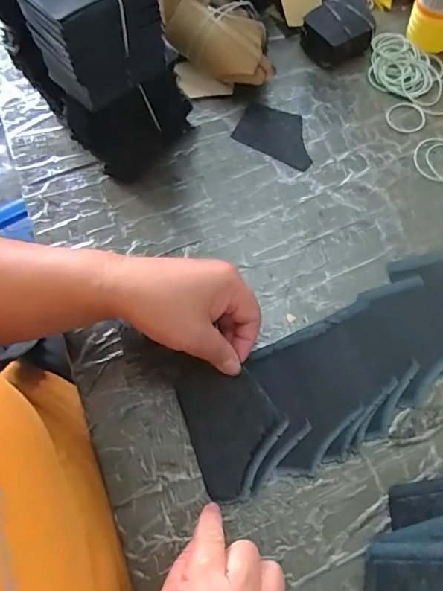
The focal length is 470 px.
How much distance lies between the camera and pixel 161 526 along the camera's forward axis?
0.361 m

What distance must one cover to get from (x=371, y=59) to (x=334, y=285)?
286 mm

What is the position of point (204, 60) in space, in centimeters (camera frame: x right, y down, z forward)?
(-1.1, -24.6, 47.6)

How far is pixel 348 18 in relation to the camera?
1.612ft

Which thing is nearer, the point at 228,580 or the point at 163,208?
the point at 228,580

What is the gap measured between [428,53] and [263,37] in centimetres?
20.8

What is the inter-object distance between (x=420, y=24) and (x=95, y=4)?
37.9cm

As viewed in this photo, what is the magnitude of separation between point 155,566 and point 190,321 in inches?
6.84

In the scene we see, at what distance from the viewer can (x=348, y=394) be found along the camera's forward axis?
1.236 feet

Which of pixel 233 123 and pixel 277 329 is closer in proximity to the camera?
pixel 277 329

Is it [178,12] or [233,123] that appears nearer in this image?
[178,12]

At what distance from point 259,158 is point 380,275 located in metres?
0.175

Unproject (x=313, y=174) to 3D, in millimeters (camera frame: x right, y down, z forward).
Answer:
(101, -128, 465)

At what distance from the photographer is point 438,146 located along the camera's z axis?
1.501ft

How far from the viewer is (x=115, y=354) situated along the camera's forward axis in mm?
414

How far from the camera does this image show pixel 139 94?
418 mm

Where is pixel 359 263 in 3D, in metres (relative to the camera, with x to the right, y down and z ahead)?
(0.134, -0.033, 0.422)

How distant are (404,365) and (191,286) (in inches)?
7.50

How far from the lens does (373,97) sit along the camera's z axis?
49.3 cm

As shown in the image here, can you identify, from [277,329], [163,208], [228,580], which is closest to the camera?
[228,580]

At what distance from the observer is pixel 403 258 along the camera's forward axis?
41.9 centimetres

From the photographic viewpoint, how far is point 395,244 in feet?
1.397

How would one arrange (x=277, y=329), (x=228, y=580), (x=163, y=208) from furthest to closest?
(x=163, y=208), (x=277, y=329), (x=228, y=580)
